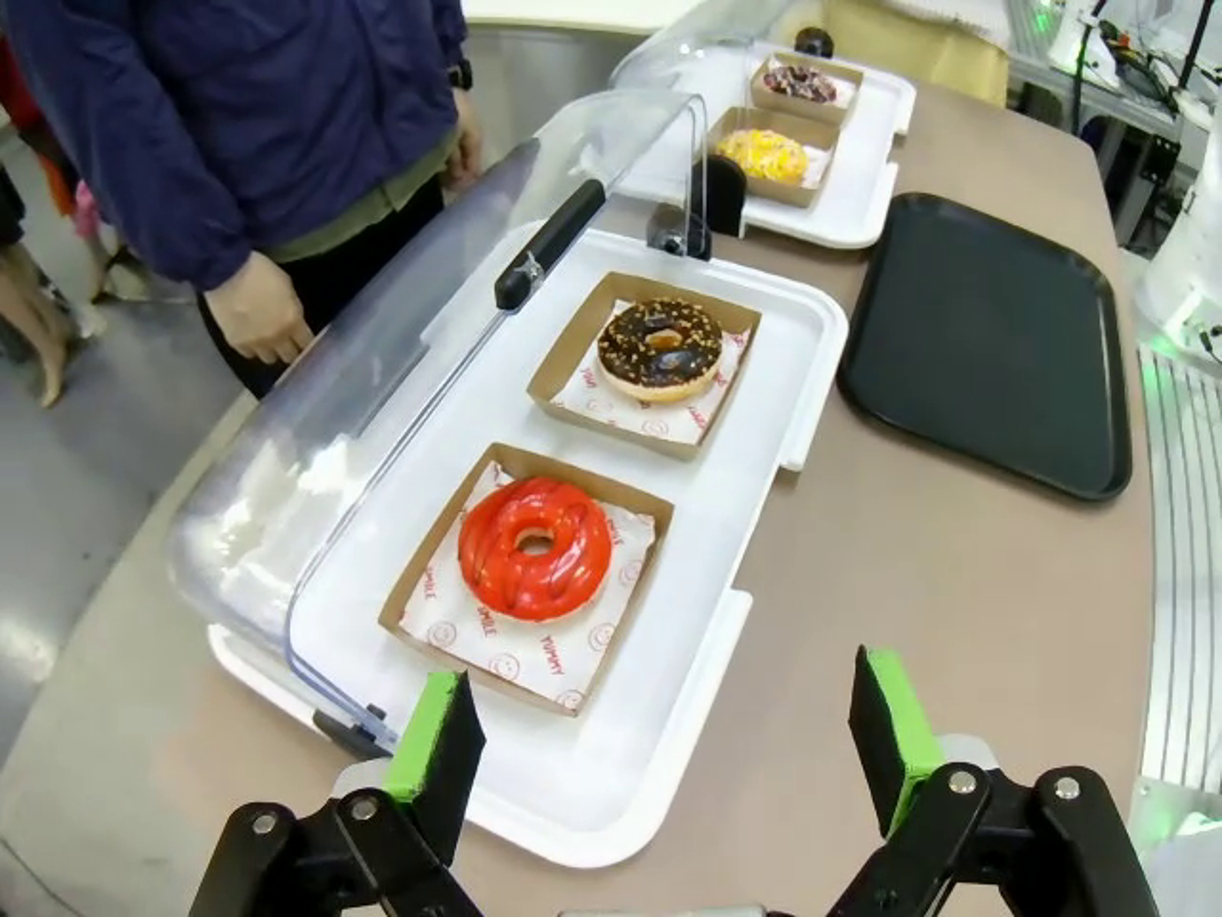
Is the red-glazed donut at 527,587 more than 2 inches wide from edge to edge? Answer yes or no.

yes

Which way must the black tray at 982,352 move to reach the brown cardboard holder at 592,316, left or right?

left

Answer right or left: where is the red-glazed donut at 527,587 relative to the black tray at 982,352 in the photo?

left

